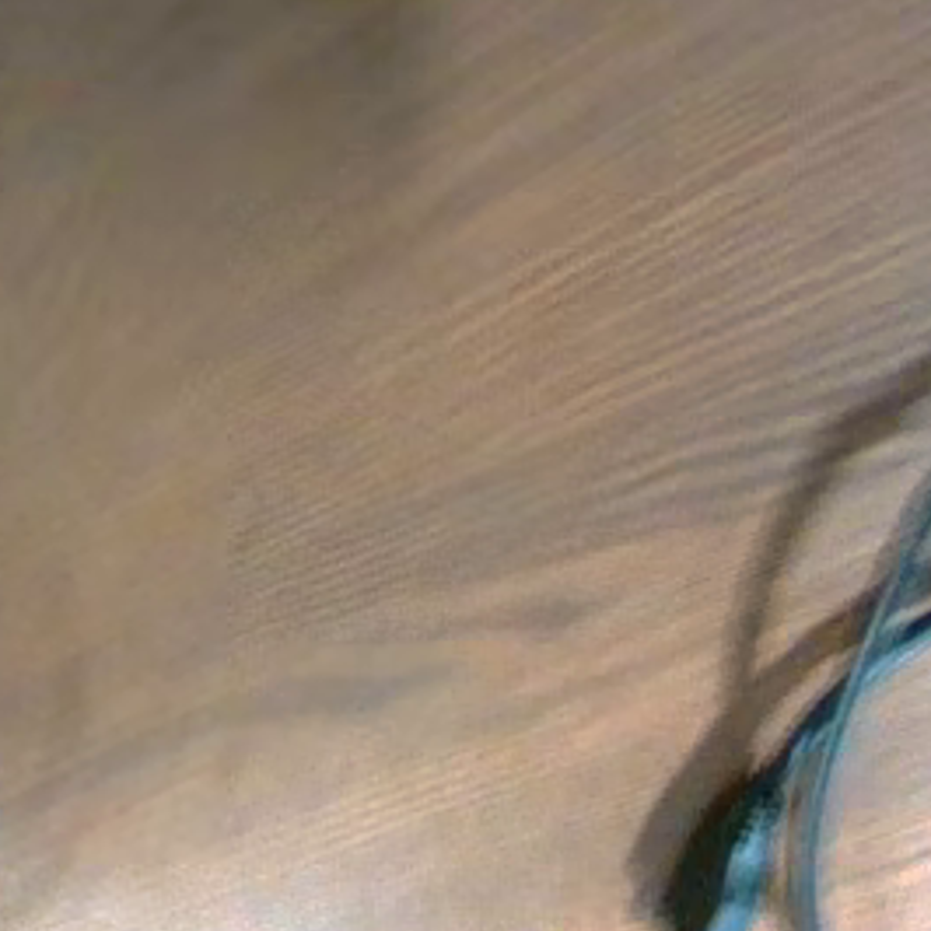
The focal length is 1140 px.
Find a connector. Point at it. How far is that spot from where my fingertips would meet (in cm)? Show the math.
Where the fingertips would meet: at (439, 787), depth: about 9.5 cm
Connector: at (719, 880), depth: about 24.9 cm
Forward = object depth - fingertip depth = 24.9 - 9.5 = 15.4 cm
Right of the fingertips: about 6.1 cm
Down from the fingertips: about 7.8 cm
Distance = sqrt(forward^2 + right^2 + down^2) = sqrt(15.4^2 + 6.1^2 + 7.8^2) = 18.3 cm
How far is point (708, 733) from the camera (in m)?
0.244
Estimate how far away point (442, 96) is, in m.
0.239
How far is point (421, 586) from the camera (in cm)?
25.8
